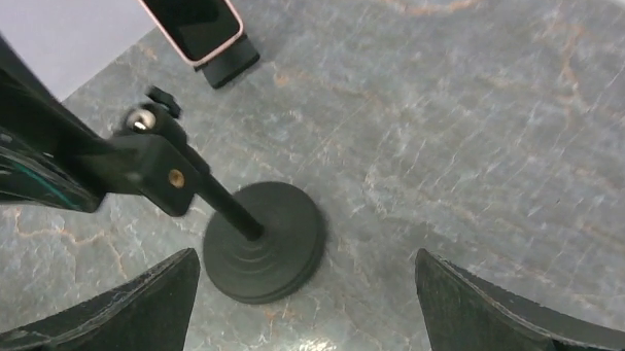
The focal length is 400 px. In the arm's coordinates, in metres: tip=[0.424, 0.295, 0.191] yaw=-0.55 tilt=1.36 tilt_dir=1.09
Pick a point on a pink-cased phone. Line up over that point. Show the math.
Pink-cased phone: pixel (229, 42)
Where the gripper would land: (385, 338)
Offset right in the picture: about -0.133 m
Offset up in the picture: about 0.313 m
Picture right, in the arm's axes = (cos(yaw), sin(yaw)) = (cos(-0.55), sin(-0.55)) = (0.853, -0.523)
Picture up, in the arm's axes = (-sin(yaw), cos(yaw)) = (0.523, 0.853)
Move = offset right * picture right + offset up * picture up = -0.133 * (0.853, -0.523) + 0.313 * (0.523, 0.853) = (0.050, 0.337) m
Target = tip + move = (0.424, 0.295) + (0.050, 0.337) = (0.474, 0.632) m
Distance to move = sqrt(0.050^2 + 0.337^2) = 0.341 m
Lined up to begin with (within 0.02 m)? 0.341 >= 0.02, so no
